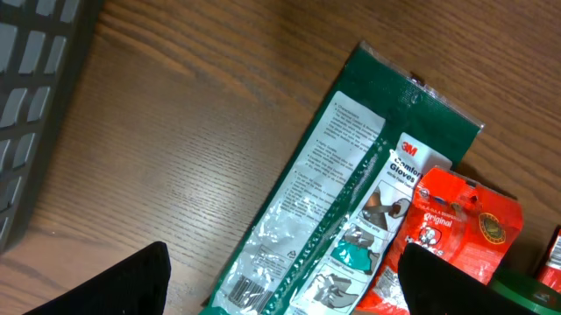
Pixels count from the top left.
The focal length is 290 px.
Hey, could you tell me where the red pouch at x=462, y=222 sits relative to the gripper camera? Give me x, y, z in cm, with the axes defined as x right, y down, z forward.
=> (16.1, 5.8, 25.0)
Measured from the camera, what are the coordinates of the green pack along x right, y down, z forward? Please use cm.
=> (9.5, -2.3, 25.4)
